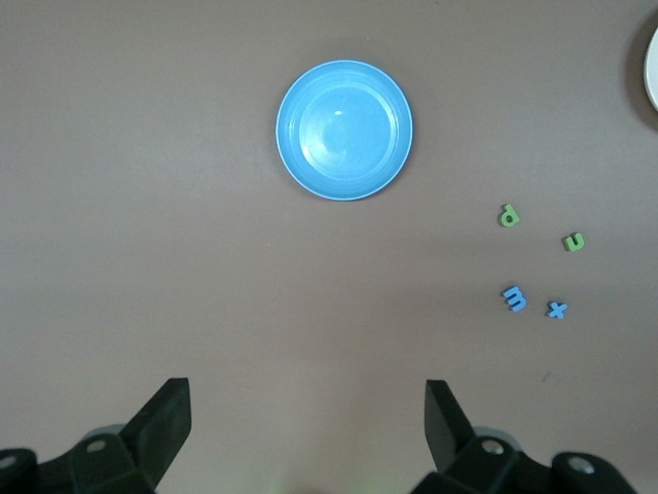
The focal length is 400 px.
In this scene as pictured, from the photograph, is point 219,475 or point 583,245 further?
point 219,475

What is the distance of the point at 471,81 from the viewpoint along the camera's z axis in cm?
58.5

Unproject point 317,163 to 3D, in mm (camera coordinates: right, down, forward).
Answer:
(-23, -134, 607)

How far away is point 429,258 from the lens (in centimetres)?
62.7

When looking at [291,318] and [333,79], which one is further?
[291,318]

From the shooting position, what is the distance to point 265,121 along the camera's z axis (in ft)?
1.991

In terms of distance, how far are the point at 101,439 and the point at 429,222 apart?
56.4 cm

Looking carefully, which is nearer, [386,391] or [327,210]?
[327,210]

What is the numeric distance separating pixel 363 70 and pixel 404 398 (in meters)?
0.519

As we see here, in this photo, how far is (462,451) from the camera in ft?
0.351

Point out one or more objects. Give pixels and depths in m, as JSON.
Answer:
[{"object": "blue plate", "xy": [345, 130], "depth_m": 0.598}]

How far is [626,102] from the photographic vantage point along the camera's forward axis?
1.899ft

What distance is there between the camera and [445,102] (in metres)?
0.591

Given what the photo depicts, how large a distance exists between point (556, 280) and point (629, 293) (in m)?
0.116

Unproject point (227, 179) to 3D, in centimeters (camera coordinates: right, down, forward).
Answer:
(-16.3, -11.2, 62.2)

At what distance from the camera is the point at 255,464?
693 mm

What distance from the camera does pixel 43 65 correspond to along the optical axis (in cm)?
60.9

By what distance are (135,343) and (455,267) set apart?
0.546 metres
